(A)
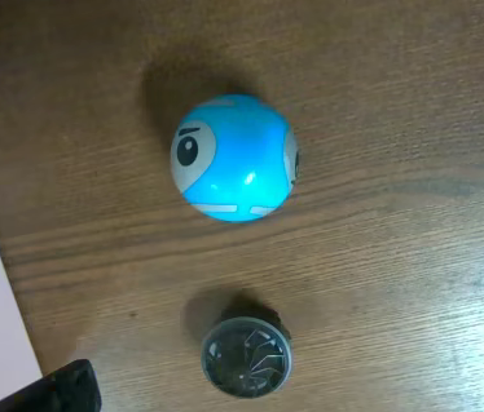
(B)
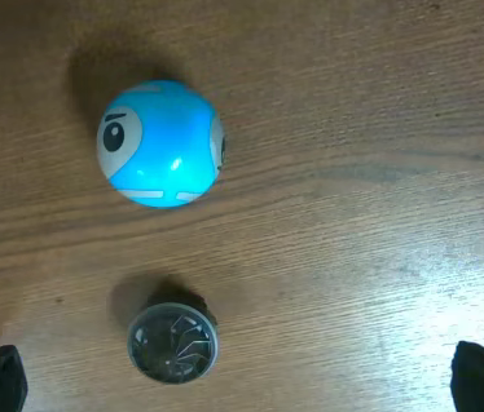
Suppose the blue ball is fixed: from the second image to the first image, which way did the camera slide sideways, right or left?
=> Left.
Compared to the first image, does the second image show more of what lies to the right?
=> Yes.
